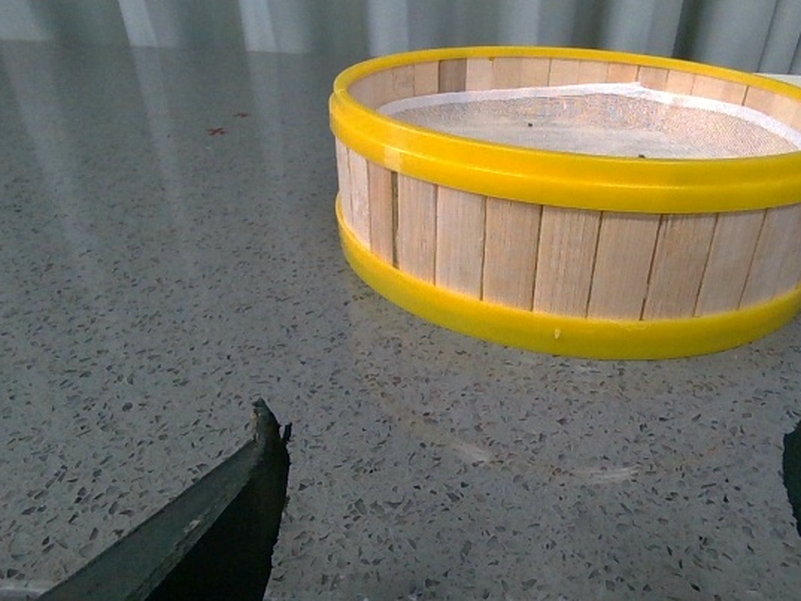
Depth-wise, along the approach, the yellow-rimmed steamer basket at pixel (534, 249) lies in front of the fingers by 9.3 cm.
